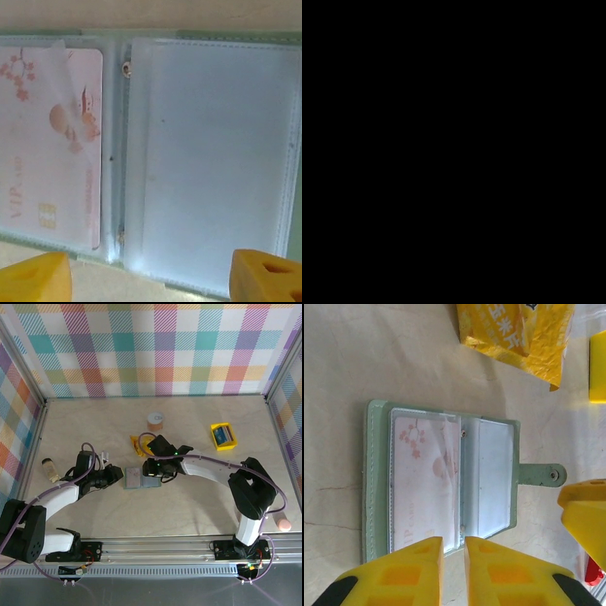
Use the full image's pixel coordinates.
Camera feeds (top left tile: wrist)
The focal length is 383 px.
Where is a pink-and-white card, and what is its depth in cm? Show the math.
Pixel: (46, 147)
Endpoints: (46, 46), (46, 243)
Apparent span = 243 - 46 = 197 px
True span ≈ 8.9 cm
Depth = focal length · true span / apparent span = 383 · 8.9 / 197 = 17.3 cm
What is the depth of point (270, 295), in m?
0.07
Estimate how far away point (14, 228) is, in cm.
18.3
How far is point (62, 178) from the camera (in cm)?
16.7
